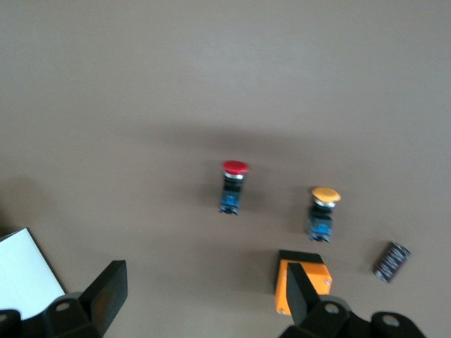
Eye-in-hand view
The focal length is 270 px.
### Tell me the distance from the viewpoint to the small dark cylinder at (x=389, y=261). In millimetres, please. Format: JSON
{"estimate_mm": 440}

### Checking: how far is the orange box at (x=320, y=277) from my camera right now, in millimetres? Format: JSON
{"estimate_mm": 408}

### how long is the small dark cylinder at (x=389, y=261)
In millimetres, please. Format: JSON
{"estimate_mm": 65}

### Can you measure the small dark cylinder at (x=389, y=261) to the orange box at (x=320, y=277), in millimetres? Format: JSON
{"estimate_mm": 127}

